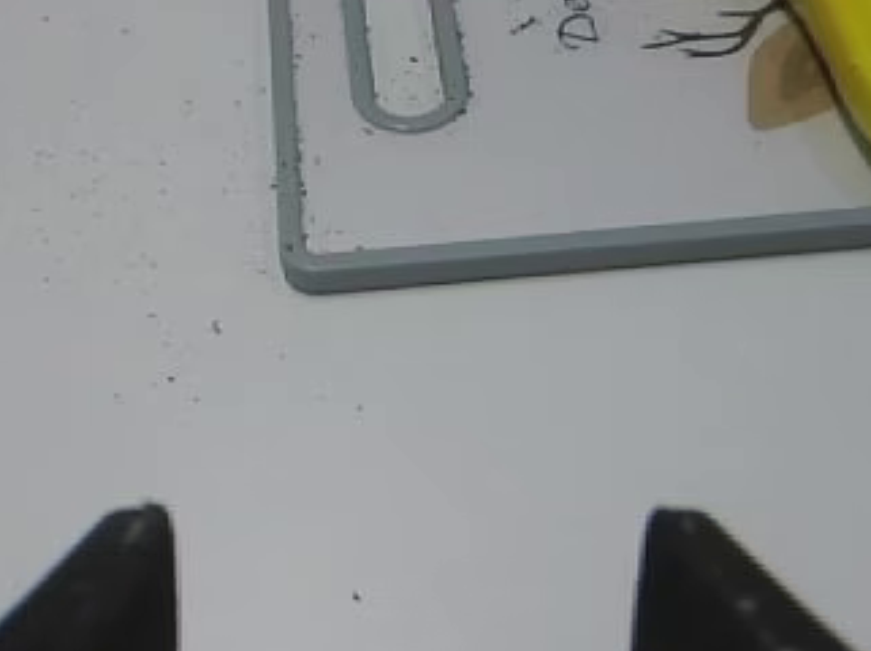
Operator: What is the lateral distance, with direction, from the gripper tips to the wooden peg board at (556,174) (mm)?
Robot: Not in frame.
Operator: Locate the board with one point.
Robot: (101,185)
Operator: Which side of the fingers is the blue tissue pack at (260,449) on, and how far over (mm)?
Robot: Not in view.
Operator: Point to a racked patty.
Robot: No racked patty visible.
